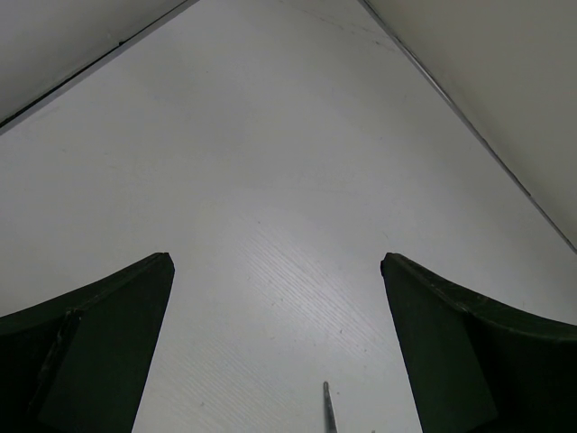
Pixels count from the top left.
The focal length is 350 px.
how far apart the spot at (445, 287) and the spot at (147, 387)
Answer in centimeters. Approximately 34 centimeters.
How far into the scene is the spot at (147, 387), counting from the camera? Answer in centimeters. I'd say 35 centimeters.
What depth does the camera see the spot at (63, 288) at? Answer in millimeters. Roughly 335 millimeters.
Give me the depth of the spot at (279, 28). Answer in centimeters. I'd say 49 centimeters.
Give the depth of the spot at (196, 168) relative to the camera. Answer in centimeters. Around 41 centimeters.
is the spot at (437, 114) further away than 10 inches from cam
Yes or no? yes
